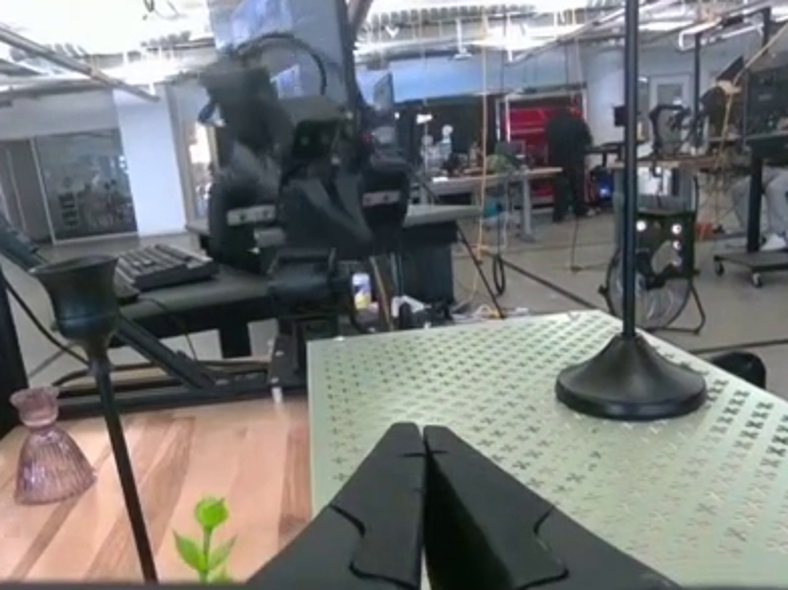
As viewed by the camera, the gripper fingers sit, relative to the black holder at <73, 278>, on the right.
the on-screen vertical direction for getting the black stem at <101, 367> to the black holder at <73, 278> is up
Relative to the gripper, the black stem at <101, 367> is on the left.
